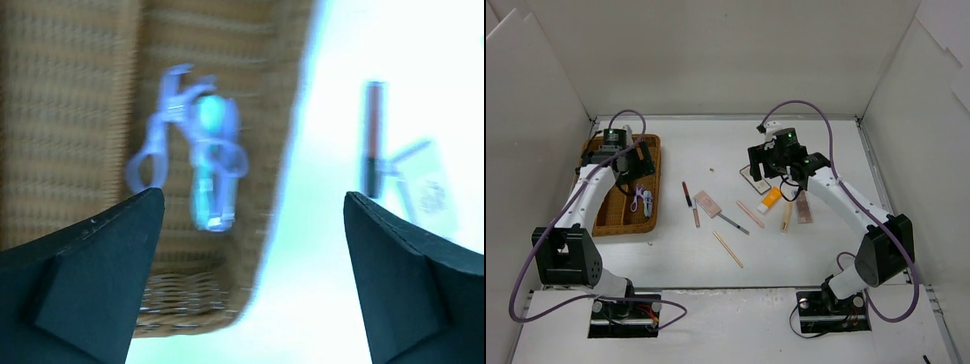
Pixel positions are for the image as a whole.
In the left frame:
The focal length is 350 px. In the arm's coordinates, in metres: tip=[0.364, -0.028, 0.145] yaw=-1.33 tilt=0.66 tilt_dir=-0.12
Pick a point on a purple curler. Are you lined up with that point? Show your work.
Purple curler: pixel (175, 108)
Spot straight below the gripper: (216, 140)
Error right in the image ≈ -0.029 m
Error up in the image ≈ 0.024 m
Image right, in the arm's axes = (cos(yaw), sin(yaw)) = (cos(-1.33), sin(-1.33)) = (0.238, -0.971)
Image up, in the arm's axes = (-sin(yaw), cos(yaw)) = (0.971, 0.238)
Move = error right × image right + error up × image up = -0.029 × (0.238, -0.971) + 0.024 × (0.971, 0.238) = (0.016, 0.034) m
Target = tip + move = (0.364, -0.028) + (0.016, 0.034) = (0.380, 0.006) m
Distance to move = √(0.016² + 0.034²) = 0.038 m
Lined up (within 0.02 m)? 0.038 ≥ 0.02, so no
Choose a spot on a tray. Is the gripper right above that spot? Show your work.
Tray: pixel (65, 46)
Spot straight below the gripper: (216, 140)
Error right in the image ≈ -0.096 m
Error up in the image ≈ 0.066 m
Image right, in the arm's axes = (cos(yaw), sin(yaw)) = (cos(-1.33), sin(-1.33)) = (0.238, -0.971)
Image up, in the arm's axes = (-sin(yaw), cos(yaw)) = (0.971, 0.238)
Move = error right × image right + error up × image up = -0.096 × (0.238, -0.971) + 0.066 × (0.971, 0.238) = (0.041, 0.109) m
Target = tip + move = (0.364, -0.028) + (0.041, 0.109) = (0.405, 0.081) m
Distance to move = √(0.041² + 0.109²) = 0.116 m
Lined up (within 0.02 m)? 0.116 ≥ 0.02, so no
